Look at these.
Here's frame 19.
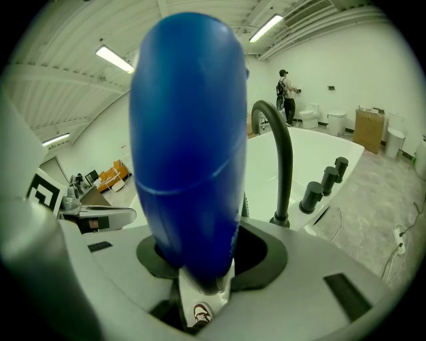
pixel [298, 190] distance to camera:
70.5 cm
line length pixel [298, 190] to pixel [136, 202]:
122.7 cm
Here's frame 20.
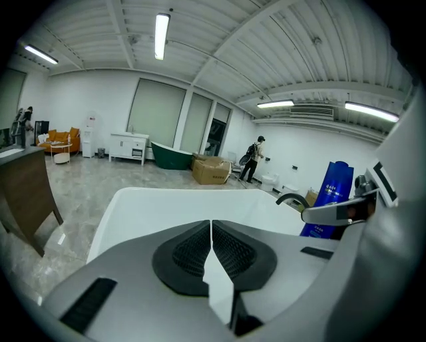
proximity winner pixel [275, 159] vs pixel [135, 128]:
Pixel [135, 128]
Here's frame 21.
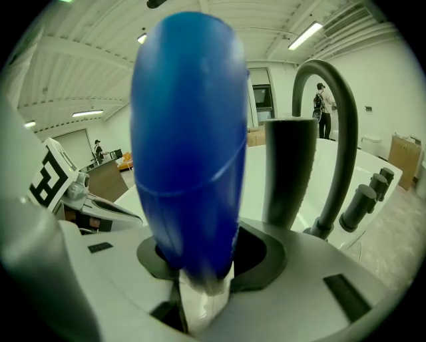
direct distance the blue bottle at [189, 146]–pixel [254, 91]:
387.4 cm
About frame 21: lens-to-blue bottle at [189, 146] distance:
5.2 cm
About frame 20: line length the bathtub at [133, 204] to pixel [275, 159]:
405.4 cm
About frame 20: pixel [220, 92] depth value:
279.9 cm
